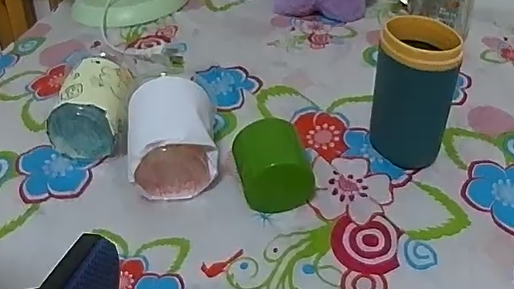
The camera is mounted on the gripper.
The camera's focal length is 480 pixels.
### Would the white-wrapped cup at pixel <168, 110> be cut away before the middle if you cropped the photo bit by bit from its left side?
yes

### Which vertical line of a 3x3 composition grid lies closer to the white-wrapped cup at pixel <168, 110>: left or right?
left

